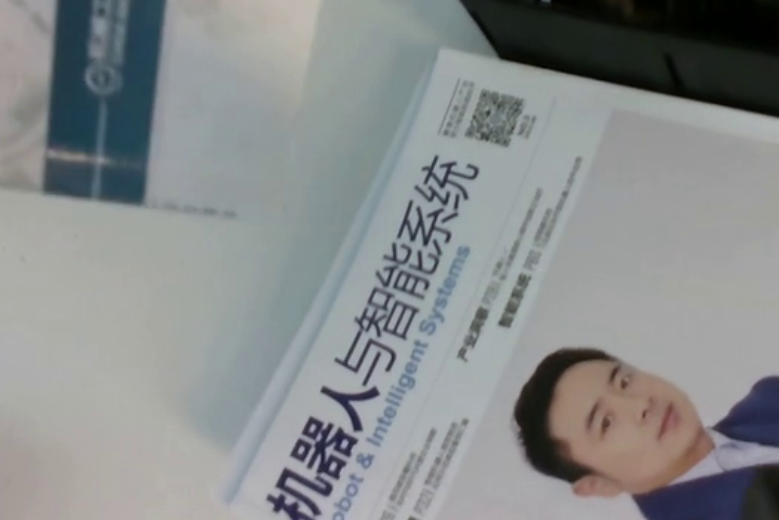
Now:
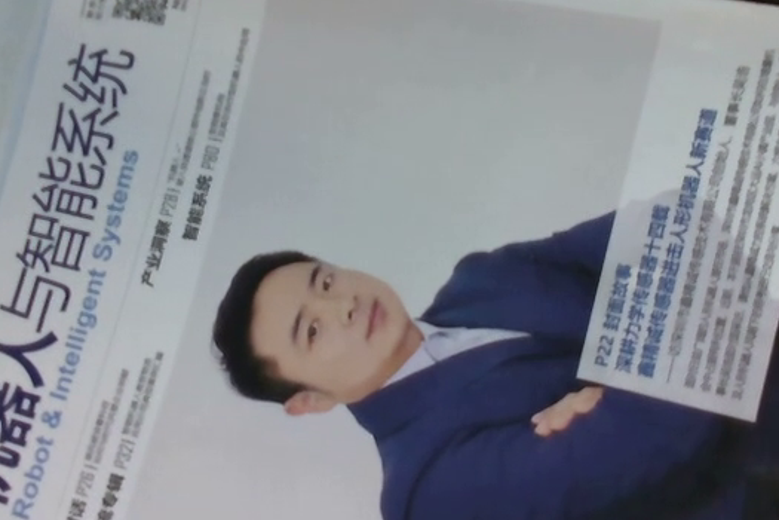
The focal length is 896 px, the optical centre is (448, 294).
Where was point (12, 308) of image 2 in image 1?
[345, 362]
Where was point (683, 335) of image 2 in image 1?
out of view
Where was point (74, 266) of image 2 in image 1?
[402, 335]
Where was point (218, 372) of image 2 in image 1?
[515, 444]
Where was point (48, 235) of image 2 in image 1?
[383, 306]
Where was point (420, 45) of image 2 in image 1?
[740, 186]
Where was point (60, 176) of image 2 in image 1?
[401, 259]
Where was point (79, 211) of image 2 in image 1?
[412, 290]
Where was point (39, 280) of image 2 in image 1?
[371, 342]
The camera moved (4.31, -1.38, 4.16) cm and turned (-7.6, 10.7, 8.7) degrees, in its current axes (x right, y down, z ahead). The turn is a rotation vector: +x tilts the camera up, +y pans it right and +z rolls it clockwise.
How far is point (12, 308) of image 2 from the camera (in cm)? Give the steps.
Same point in image 1: (345, 362)
Lens distortion: small
With the camera's turn undone = (345, 362) rotated by (7.6, -10.7, -8.7) degrees = (173, 272)
Parallax in x = 173 - 12 = 161 px
Pixels from centre = 173 - 448 = -275 px
Depth = (focal length × move right - pixels from centre × move ahead) / parallax = (896 × 4.31 - (-275) × 4.16) / 161 = (3861.76 - (-1144)) / 161 = 5005.76 / 161 = 31.1 cm
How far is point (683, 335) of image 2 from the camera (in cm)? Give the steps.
Same point in image 1: out of view, so can't triangulate
Depth by eye ≈ 26.2 cm
